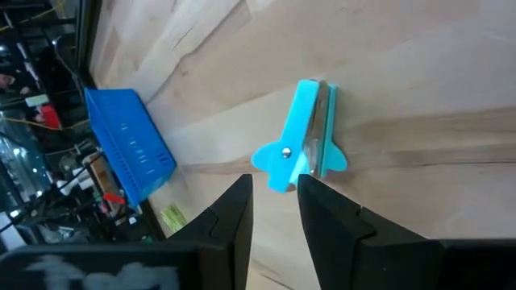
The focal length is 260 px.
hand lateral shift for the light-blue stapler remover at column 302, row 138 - Right: 0.01 meters
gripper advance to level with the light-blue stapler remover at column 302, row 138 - 0.02 meters
